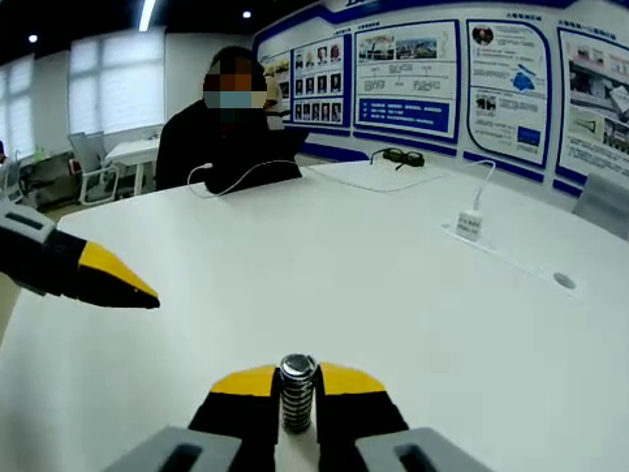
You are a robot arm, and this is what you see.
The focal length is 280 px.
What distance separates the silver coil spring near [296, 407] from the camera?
about 11.0 cm
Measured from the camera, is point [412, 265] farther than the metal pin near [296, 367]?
yes
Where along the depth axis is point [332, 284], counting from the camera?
about 25.8 cm
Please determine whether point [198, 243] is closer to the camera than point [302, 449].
no
